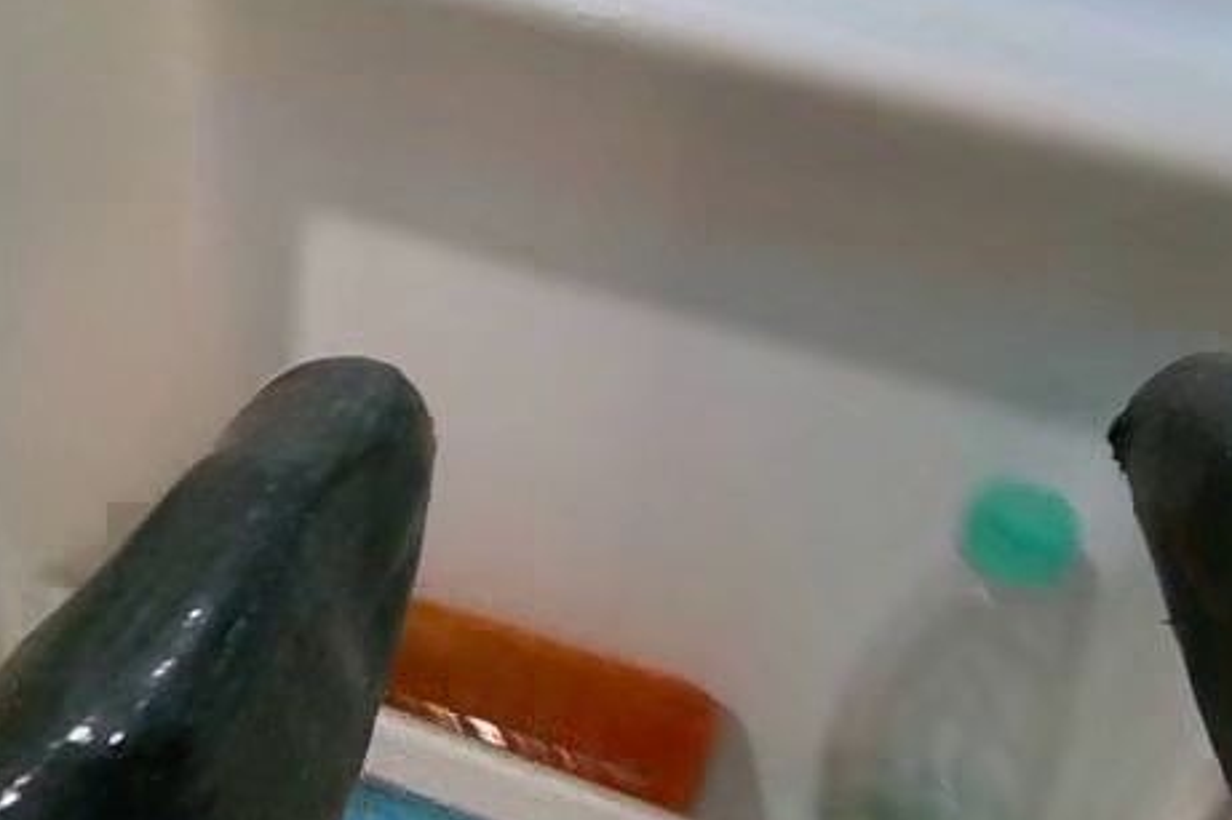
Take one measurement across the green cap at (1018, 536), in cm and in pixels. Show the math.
Actual span ≈ 2.9 cm
Opposite edges: (1007, 582), (1032, 484)
Span in pixels = √((1032 − 1007)² + (582 − 484)²) = 101 px
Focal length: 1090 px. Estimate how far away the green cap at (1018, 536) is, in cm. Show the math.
Depth = focal length × actual span / span in pixels = 1090 × 2.9 / 101 = 31.3 cm
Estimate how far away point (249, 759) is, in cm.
6.3
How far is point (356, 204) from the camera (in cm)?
33.2
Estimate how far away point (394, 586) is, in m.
0.09
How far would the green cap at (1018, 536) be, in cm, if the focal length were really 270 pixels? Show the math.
Depth = focal length × actual span / span in pixels = 270 × 2.9 / 101 = 7.8 cm
